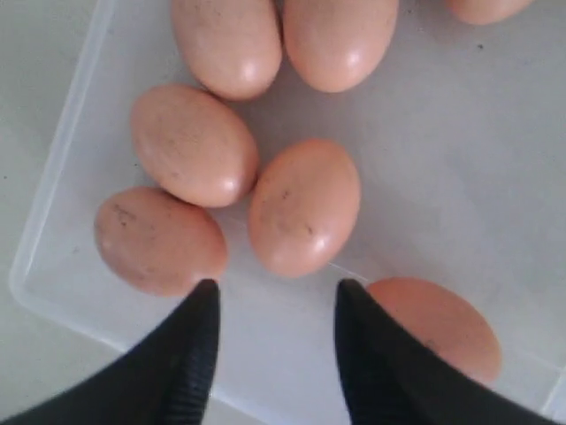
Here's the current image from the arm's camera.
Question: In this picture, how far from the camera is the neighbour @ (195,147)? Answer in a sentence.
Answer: From the lens, the neighbour @ (195,147) is about 162 millimetres away.

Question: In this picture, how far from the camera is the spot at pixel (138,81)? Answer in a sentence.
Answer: From the lens, the spot at pixel (138,81) is about 205 millimetres away.

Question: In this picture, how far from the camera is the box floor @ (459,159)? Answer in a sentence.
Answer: From the lens, the box floor @ (459,159) is about 195 millimetres away.

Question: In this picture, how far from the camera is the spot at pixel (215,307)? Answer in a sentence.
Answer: From the lens, the spot at pixel (215,307) is about 107 millimetres away.

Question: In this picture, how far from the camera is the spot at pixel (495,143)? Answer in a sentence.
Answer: From the lens, the spot at pixel (495,143) is about 193 millimetres away.

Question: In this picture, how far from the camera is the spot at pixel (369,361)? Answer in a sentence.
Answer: From the lens, the spot at pixel (369,361) is about 87 millimetres away.

